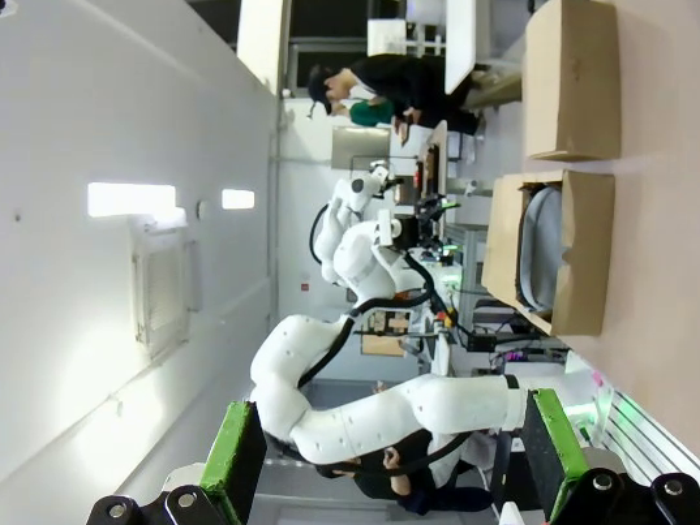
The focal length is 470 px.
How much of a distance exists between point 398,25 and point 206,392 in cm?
420.5

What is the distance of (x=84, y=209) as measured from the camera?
2059mm

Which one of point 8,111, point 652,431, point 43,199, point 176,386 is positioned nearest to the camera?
point 652,431

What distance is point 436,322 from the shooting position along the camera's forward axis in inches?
107.51

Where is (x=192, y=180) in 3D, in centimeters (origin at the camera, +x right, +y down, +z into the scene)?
(-118.5, -62.4, 342.7)

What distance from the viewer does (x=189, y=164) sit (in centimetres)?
335.8

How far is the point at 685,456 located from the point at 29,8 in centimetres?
239.4

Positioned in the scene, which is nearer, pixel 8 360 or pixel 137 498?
pixel 8 360

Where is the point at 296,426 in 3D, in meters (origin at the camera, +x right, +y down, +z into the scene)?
(-0.111, 0.335, 0.933)

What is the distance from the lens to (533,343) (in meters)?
2.542

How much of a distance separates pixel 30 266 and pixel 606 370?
200.5cm

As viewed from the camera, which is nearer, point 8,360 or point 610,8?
point 610,8

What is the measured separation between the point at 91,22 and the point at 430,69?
1715 mm

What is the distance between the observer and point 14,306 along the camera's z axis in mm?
1572

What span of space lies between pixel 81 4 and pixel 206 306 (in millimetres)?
2599

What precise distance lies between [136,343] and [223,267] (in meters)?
1.682

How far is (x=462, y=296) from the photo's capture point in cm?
236.5

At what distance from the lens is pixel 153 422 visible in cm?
277.6

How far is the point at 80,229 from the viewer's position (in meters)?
2.035

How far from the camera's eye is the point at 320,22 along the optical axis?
18.908 feet

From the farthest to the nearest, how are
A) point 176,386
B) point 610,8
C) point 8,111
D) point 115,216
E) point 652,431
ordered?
point 176,386 → point 115,216 → point 8,111 → point 652,431 → point 610,8

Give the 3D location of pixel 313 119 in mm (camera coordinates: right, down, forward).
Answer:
(-457, -1782, 5744)

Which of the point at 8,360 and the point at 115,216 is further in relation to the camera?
the point at 115,216
